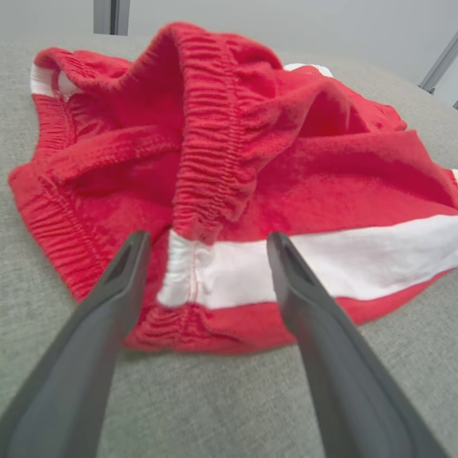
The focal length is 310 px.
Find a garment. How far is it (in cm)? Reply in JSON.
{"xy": [209, 148], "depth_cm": 9.8}
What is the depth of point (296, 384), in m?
0.115
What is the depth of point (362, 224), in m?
0.145
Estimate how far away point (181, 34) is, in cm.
10.1
